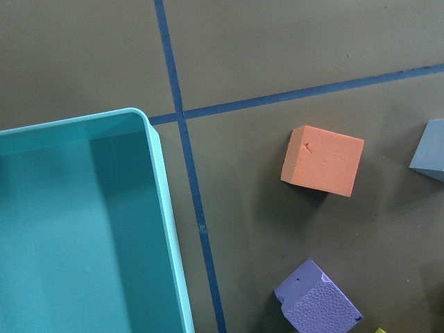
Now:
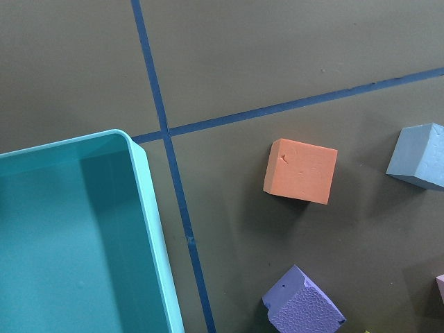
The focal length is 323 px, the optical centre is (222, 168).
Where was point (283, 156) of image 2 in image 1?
[306, 144]
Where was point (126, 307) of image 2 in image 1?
[133, 295]
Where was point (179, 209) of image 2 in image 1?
[191, 195]
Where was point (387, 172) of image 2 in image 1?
[411, 166]
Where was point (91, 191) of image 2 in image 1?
[100, 174]
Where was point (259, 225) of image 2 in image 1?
[275, 215]
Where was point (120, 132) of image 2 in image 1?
[137, 110]
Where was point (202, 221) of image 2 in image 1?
[216, 209]
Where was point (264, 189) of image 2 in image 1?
[282, 178]
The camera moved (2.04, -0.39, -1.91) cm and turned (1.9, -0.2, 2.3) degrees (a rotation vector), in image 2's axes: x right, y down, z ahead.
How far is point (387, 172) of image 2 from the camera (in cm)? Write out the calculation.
Same point in image 1: (411, 166)
Lens distortion: small
Without the rotation = (411, 166) rotated by (-1.9, 0.2, -2.3) degrees = (412, 169)
Shift in x = 412 - 387 = 25 px
Pixels from centre = 412 - 222 = 190 px
Depth = (focal length · move right - pixels from centre · move ahead) / shift = (323 · 2.04 - 190 · (-1.91)) / 25 = (658.92 - (-362.9)) / 25 = 1021.82 / 25 = 40.9 cm
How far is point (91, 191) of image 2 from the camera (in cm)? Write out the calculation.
Same point in image 1: (100, 174)
Lens distortion: small
Without the rotation = (100, 174) rotated by (-1.9, 0.2, -2.3) degrees = (102, 190)
Shift in x = 102 - 91 = 11 px
Pixels from centre = 102 - 222 = -120 px
Depth = (focal length · move right - pixels from centre · move ahead) / shift = (323 · 2.04 - (-120) · (-1.91)) / 11 = (658.92 - 229.2) / 11 = 429.72 / 11 = 39.1 cm
